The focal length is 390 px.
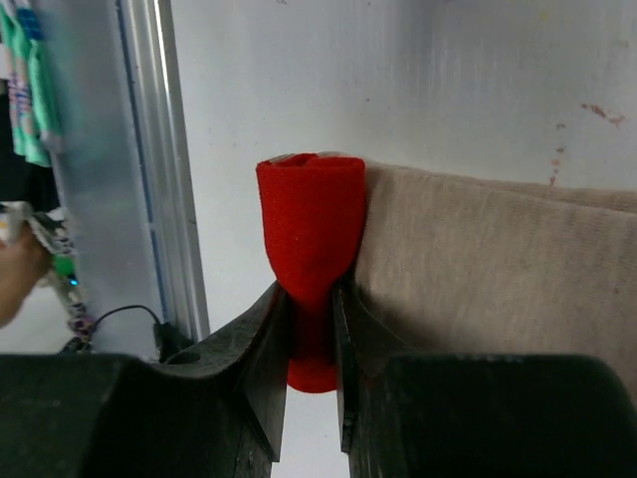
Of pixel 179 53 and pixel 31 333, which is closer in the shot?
pixel 179 53

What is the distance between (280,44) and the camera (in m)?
0.162

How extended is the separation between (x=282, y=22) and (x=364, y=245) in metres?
0.099

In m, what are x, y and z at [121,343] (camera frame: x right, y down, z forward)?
(-0.271, 0.140, 0.513)

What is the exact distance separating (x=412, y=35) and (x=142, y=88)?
0.231 m

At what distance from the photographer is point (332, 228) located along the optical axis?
12.1cm

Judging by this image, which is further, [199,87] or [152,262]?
[152,262]

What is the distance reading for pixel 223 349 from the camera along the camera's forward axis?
8.2 centimetres

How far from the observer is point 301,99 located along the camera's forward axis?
6.22 inches

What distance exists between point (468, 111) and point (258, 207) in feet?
0.388

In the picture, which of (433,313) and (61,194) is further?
(61,194)

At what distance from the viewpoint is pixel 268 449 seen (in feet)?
0.309

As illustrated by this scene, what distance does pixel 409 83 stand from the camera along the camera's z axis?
12.0 centimetres

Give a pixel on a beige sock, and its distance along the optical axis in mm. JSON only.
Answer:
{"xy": [478, 259], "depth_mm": 105}

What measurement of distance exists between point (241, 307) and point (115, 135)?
228 mm

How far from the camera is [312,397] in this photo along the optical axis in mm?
194

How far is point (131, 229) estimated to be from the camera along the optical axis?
0.371 metres

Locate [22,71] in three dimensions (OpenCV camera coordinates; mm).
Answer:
(-399, -217, 507)
